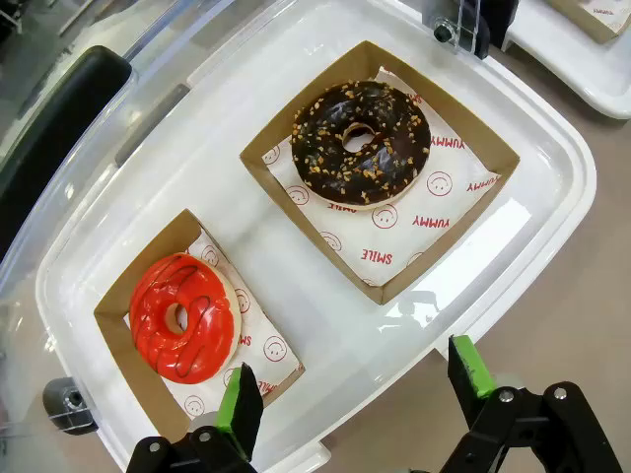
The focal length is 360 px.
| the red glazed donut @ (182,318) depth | 254 mm |
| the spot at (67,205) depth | 297 mm |
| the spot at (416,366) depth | 230 mm |
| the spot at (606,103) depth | 198 mm |
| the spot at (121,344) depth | 259 mm |
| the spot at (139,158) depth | 287 mm |
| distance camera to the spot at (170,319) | 249 mm |
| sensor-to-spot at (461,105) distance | 216 mm |
